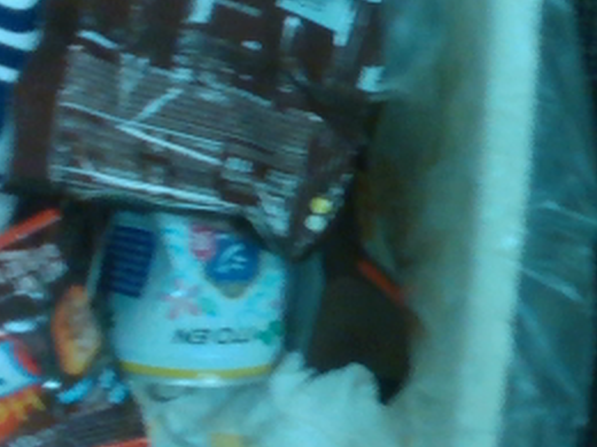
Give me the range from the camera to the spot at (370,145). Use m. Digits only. 0.451
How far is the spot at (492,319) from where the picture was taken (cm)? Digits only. 38.0
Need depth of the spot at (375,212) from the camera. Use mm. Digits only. 456
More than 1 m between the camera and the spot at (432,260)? No
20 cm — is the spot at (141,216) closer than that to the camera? No
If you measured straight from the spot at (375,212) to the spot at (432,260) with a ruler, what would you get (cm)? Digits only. 4.4
